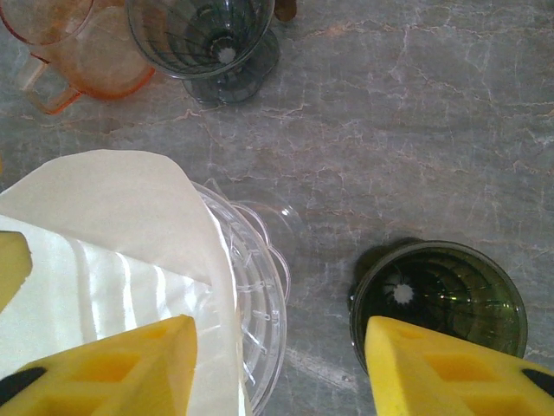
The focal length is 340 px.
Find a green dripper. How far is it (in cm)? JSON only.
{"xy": [437, 304], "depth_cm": 26.9}
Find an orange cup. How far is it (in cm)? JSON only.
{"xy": [69, 43], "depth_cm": 32.5}
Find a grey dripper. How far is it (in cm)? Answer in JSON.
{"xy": [208, 35], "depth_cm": 29.6}
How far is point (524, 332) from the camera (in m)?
0.201
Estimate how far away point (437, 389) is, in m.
0.057
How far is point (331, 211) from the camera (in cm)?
29.9
